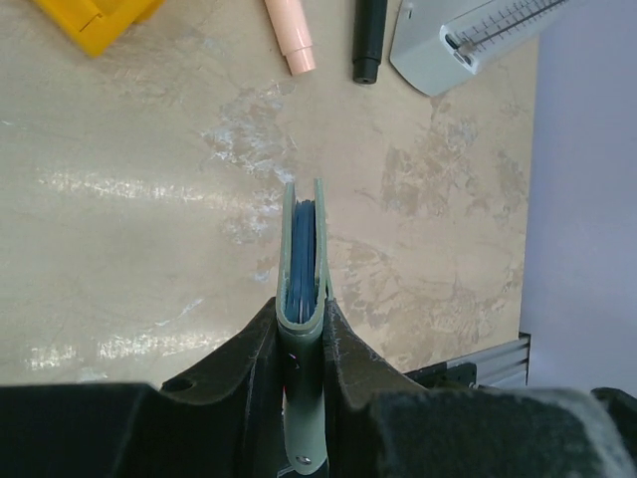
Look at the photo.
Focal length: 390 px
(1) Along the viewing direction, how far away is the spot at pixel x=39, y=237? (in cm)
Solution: 26.9
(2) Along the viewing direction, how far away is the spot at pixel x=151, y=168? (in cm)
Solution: 31.2
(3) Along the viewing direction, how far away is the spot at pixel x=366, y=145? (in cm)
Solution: 45.6
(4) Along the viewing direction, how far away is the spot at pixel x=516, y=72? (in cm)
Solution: 66.2
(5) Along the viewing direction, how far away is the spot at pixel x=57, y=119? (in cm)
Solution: 27.1
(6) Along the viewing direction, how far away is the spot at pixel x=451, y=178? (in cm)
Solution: 56.4
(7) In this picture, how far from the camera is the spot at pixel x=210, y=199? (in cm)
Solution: 34.4
